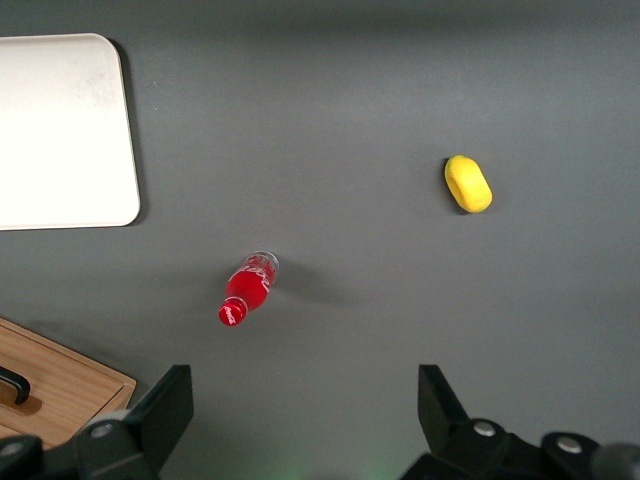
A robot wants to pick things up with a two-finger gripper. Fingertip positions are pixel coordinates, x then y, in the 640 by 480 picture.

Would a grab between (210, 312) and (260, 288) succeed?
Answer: Yes

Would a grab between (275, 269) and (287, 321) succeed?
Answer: No

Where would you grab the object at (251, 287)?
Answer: [[213, 286], [264, 316]]

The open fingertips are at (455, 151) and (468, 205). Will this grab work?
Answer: No

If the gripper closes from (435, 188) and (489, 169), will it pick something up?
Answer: Yes

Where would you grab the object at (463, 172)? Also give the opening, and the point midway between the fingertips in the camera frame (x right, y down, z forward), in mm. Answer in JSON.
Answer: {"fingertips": [[444, 194], [484, 174]], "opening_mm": 64, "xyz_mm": [202, -81, 558]}

